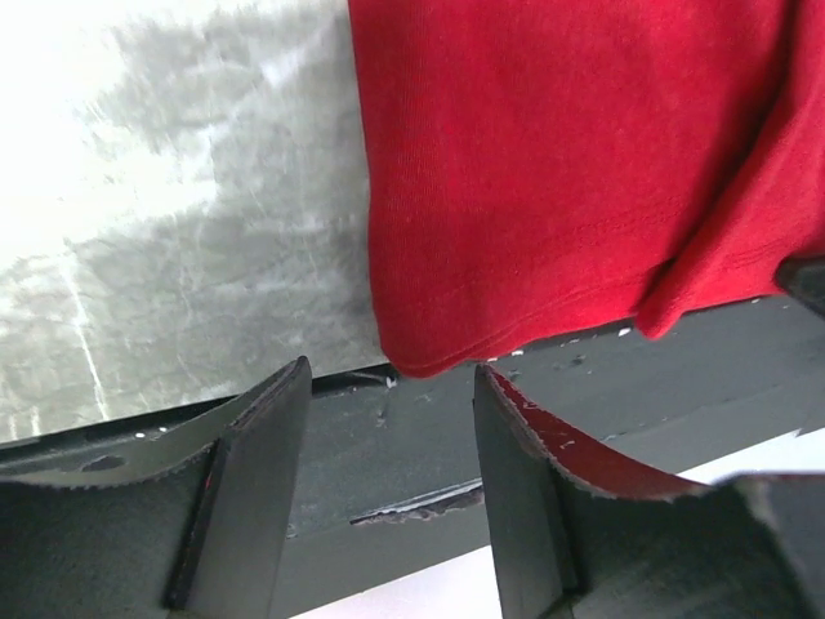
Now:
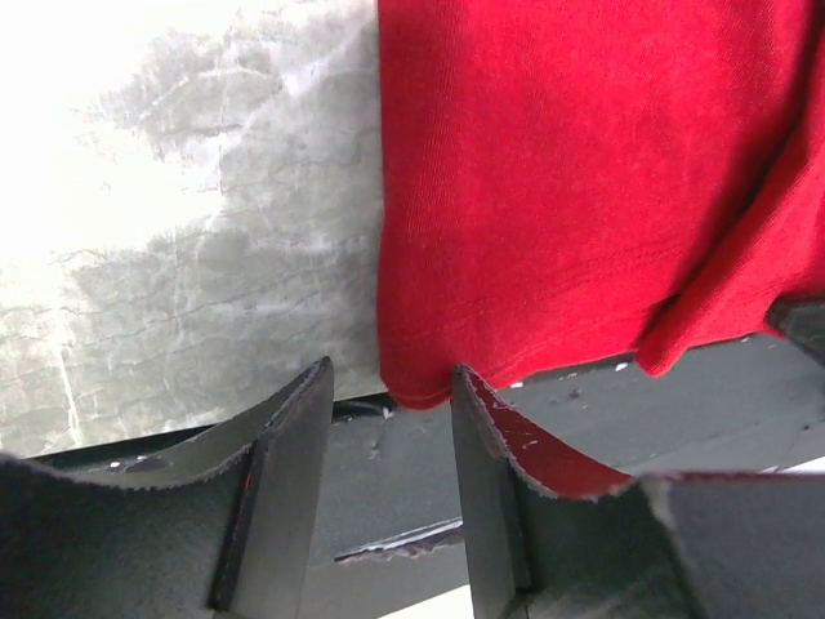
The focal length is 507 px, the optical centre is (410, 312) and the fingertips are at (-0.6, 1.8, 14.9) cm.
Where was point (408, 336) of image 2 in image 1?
[402, 308]
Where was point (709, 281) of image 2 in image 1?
[704, 243]
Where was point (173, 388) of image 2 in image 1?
[186, 364]
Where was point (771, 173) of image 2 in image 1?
[763, 131]
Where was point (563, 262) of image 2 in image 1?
[553, 230]
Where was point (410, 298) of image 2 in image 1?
[400, 272]
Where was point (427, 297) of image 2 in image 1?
[417, 270]
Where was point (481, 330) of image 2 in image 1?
[474, 300]
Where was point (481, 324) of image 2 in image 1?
[474, 294]
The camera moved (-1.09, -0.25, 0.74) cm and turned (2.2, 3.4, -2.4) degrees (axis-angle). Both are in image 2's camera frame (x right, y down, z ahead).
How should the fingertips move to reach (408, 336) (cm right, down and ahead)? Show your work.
Same point in image 1: (402, 308)
Lens distortion: small
With the camera's turn undone = (402, 308) rotated by (-2.2, -3.4, 2.4) degrees = (372, 327)
Shift in x = 372 - 408 = -36 px
Pixels from centre = 372 - 410 = -38 px
Depth = (focal length * move right - pixels from centre * move ahead) / shift = (507 * (-1.09) - (-38) * 0.74) / (-36) = (-552.63 - (-28.12)) / (-36) = -524.51 / (-36) = 14.6 cm
Right of the camera = (x - centre x) * depth / focal length = (408 - 410) * 14.6 / 507 = -0.1 cm
Down from the camera = (y - centre y) * depth / focal length = (336 - 312) * 14.6 / 507 = 0.7 cm
Offset = (right, down, depth) - fingertips = (-0.1, 0.7, 14.6) - (-0.6, 1.8, 14.9) = (0.5, -1.1, -0.3) cm
Between the fingers? maybe
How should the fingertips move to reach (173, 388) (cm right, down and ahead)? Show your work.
Same point in image 1: (186, 364)
Lens distortion: small
With the camera's turn undone = (186, 364) rotated by (-2.2, -3.4, 2.4) degrees = (145, 375)
Shift in x = 145 - 173 = -28 px
Pixels from centre = 145 - 410 = -265 px
Depth = (focal length * move right - pixels from centre * move ahead) / shift = (507 * (-1.09) - (-265) * 0.74) / (-28) = (-552.63 - (-196.1)) / (-28) = -356.53 / (-28) = 12.7 cm
Right of the camera = (x - centre x) * depth / focal length = (173 - 410) * 12.7 / 507 = -5.9 cm
Down from the camera = (y - centre y) * depth / focal length = (388 - 312) * 12.7 / 507 = 1.9 cm
Offset = (right, down, depth) - fingertips = (-5.9, 1.9, 12.7) - (-0.6, 1.8, 14.9) = (-5.3, 0.1, -2.2) cm
Between the fingers? no
